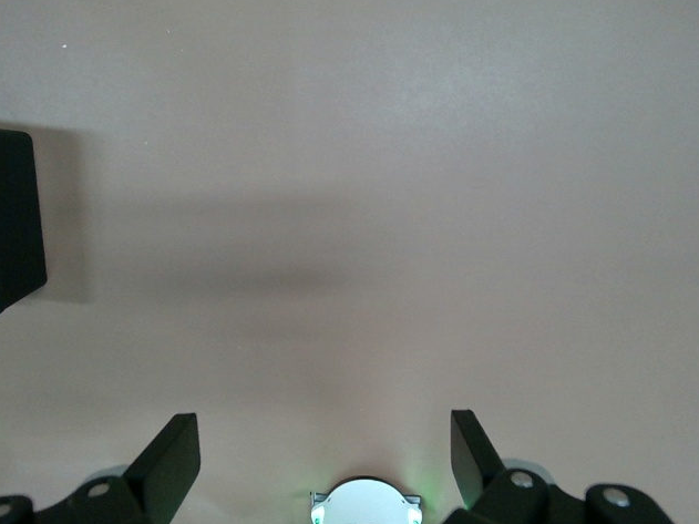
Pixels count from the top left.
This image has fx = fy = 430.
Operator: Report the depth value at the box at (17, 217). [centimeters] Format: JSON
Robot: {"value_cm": 57.3}
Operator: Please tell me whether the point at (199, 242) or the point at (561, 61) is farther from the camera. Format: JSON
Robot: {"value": "point at (199, 242)"}
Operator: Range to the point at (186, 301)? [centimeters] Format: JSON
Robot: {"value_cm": 65.4}
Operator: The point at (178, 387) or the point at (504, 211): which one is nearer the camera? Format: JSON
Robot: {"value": "point at (504, 211)"}
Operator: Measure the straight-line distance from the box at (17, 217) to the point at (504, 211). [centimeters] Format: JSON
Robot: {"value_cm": 65.8}
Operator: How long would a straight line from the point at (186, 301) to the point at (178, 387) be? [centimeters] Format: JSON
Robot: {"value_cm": 15.3}
